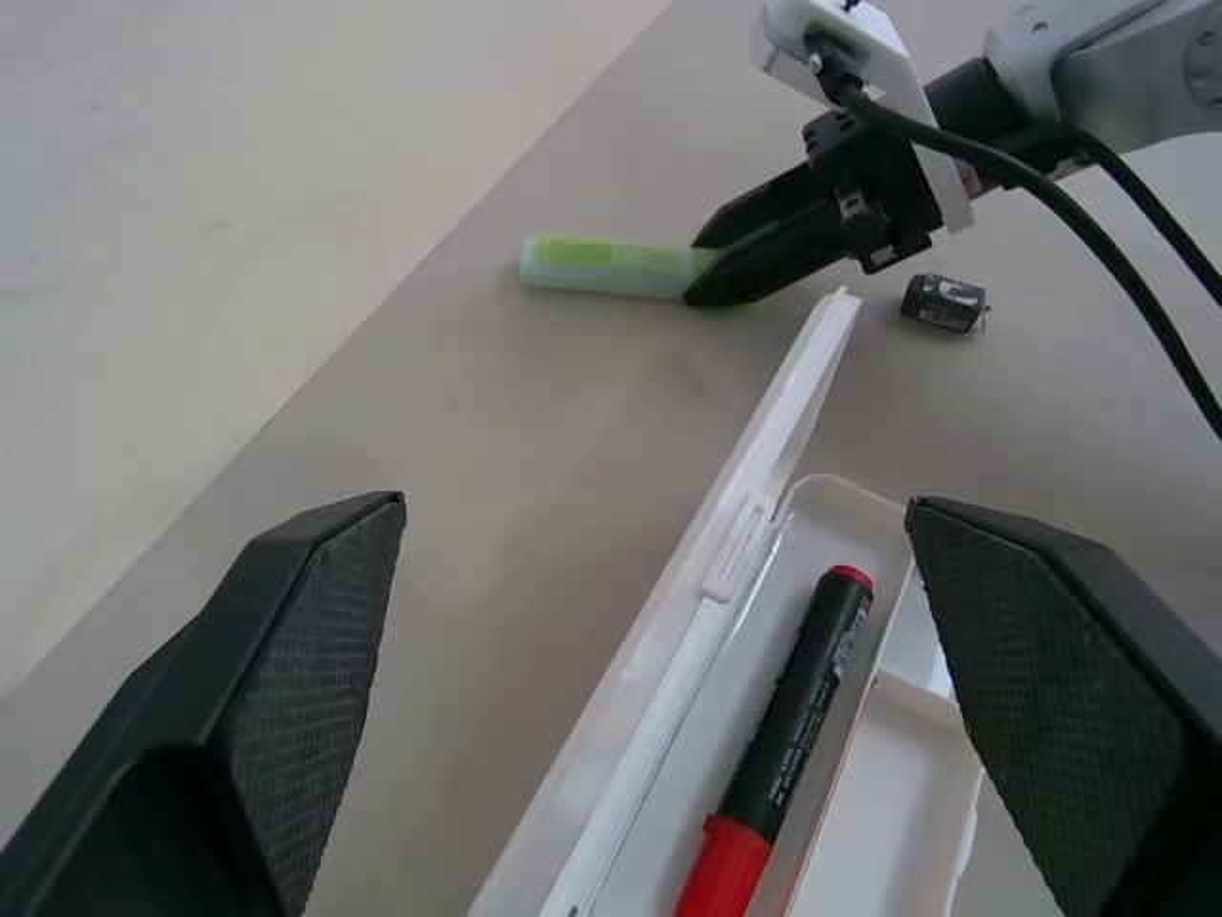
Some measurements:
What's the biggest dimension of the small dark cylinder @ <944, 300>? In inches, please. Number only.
1.3
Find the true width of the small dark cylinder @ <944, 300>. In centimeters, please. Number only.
2.0
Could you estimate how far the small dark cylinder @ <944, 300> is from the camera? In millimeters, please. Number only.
312
